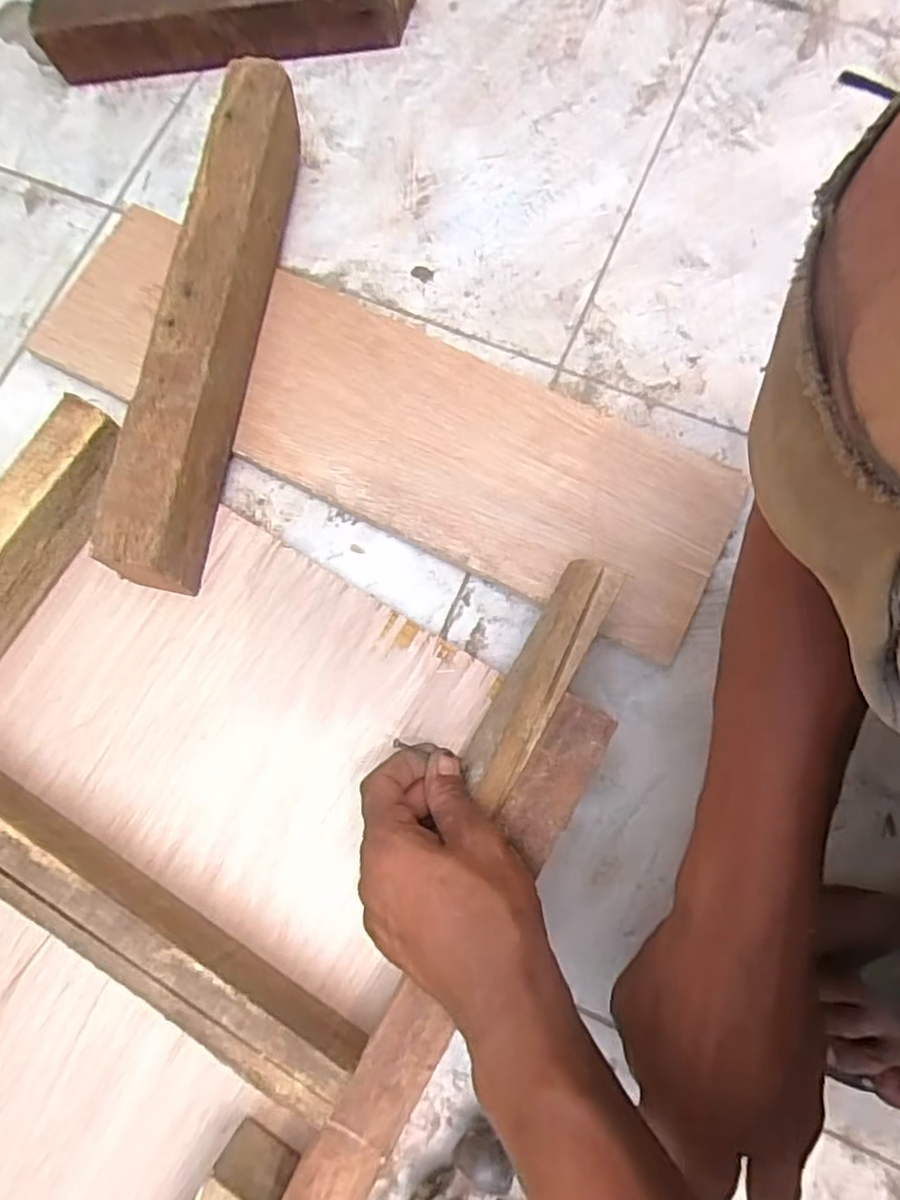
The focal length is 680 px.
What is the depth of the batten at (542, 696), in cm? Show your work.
Edges: (601, 565), (474, 797)
Real span ≈ 15.6 cm
Apparent span = √((601 - 474)² + (797 - 565)²) = 264 px
Depth = focal length × real span / apparent span = 680 × 15.6 / 264 = 40.2 cm
